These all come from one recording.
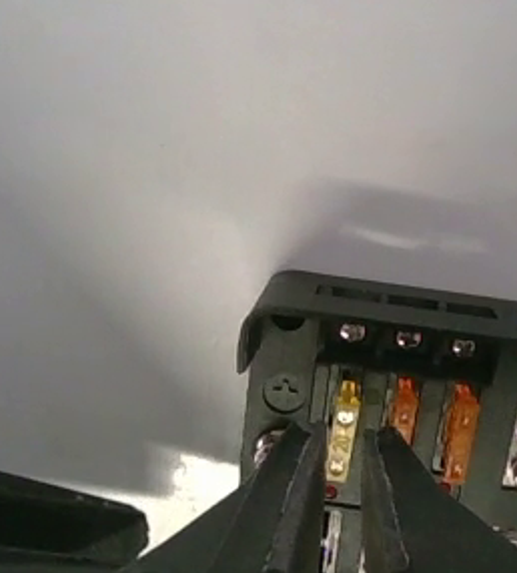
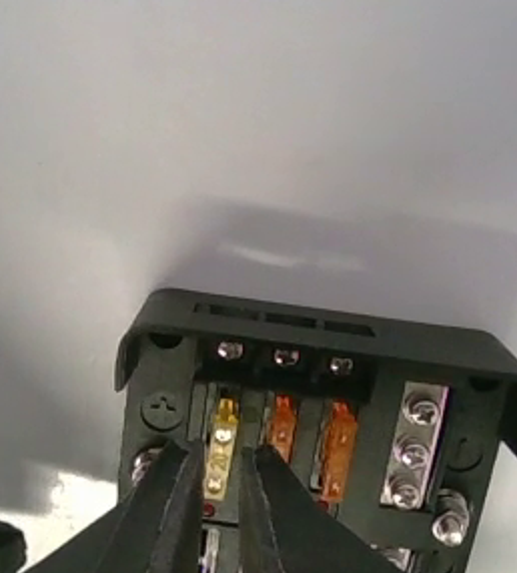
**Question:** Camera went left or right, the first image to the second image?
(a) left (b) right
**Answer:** b

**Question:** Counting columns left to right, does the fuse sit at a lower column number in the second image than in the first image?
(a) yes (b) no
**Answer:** a

